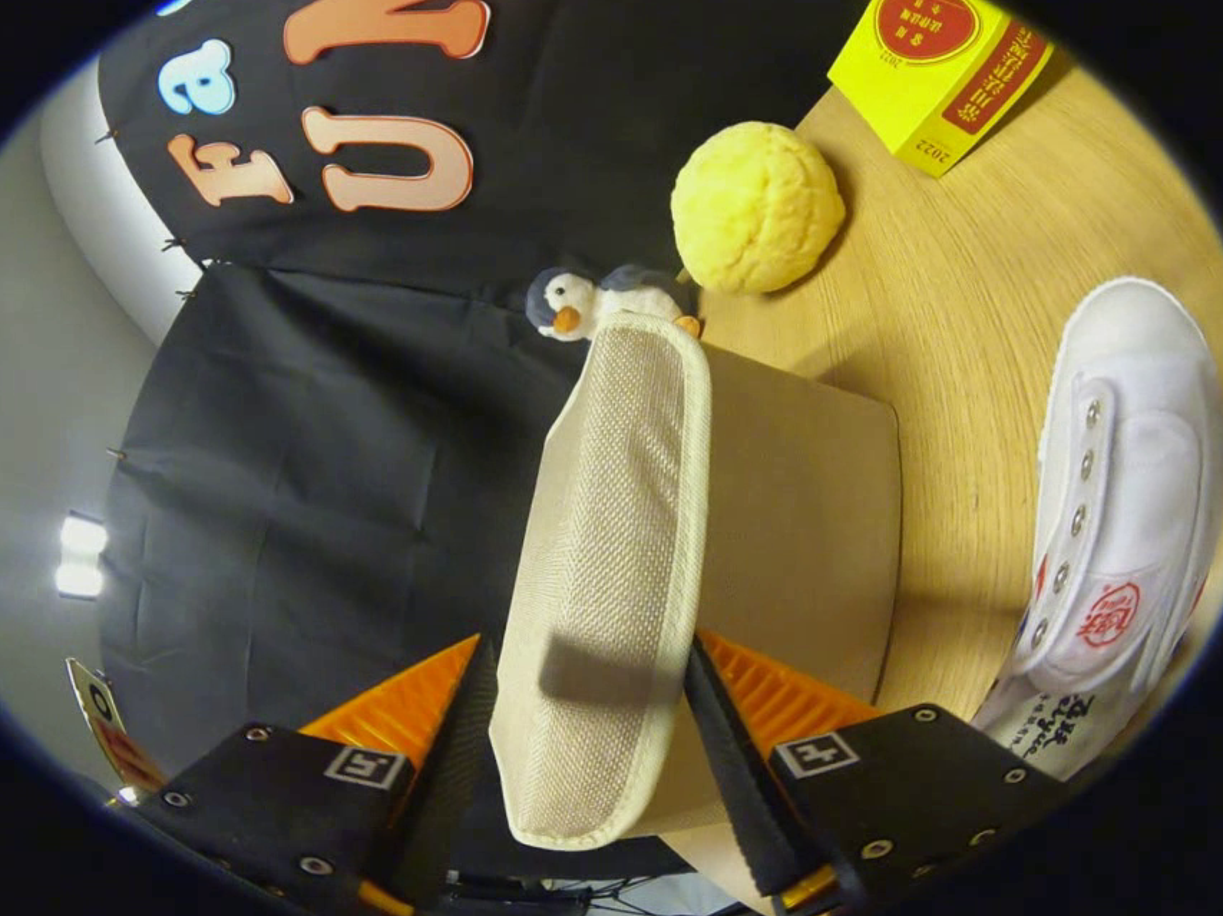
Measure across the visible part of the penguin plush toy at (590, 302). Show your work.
Real size ≈ 20.4 cm
Edges: (526, 305), (689, 299)
Size in pixels = sqrt((689 - 526)^2 + (305 - 299)^2) = 163 px
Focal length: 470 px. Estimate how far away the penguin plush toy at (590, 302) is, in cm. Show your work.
Distance from the camera = focal length * real size / size in pixels = 470 * 20.4 / 163 = 58.8 cm
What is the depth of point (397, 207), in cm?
74.1
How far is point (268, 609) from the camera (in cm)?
84.1
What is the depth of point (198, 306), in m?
0.957
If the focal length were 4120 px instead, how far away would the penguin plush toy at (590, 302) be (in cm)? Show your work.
Distance from the camera = focal length * real size / size in pixels = 4120 * 20.4 / 163 = 515.6 cm
